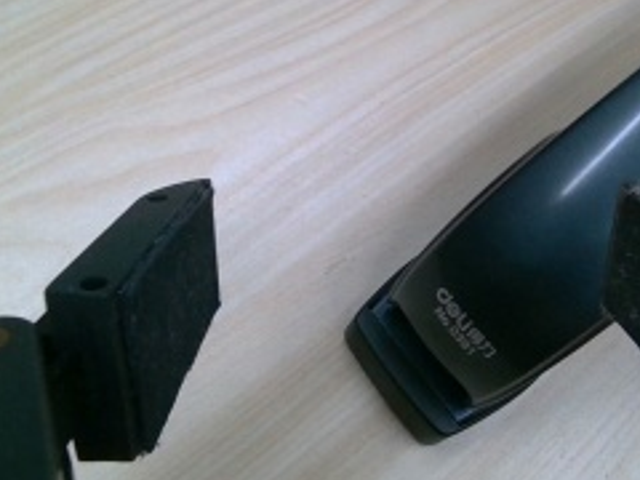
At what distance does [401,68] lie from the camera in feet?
0.774

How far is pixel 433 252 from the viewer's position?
0.500ft

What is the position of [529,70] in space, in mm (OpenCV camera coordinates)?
(92, -74, 243)

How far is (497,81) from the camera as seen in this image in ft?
0.783

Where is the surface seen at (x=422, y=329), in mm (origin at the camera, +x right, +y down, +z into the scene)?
(28, 24, 157)

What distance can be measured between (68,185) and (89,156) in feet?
0.042

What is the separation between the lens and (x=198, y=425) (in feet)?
0.565

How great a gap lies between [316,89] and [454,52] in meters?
0.066

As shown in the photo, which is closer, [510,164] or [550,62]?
[510,164]

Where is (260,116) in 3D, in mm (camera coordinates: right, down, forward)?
(-22, -47, 219)

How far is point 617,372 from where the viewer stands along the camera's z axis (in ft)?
0.625

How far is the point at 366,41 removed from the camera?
0.787ft

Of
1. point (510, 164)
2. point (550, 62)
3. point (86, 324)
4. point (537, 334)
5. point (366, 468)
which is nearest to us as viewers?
point (86, 324)

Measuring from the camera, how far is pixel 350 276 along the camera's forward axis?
196 mm

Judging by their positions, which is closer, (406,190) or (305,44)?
(406,190)

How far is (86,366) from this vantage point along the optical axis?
0.258ft

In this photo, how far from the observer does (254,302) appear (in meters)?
0.189

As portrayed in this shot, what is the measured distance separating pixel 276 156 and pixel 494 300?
10.3cm

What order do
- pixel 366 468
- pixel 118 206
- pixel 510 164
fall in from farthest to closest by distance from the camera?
1. pixel 510 164
2. pixel 118 206
3. pixel 366 468

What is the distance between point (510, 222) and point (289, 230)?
0.273ft

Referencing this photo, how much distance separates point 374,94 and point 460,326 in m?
0.115

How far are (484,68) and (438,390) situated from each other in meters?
0.144
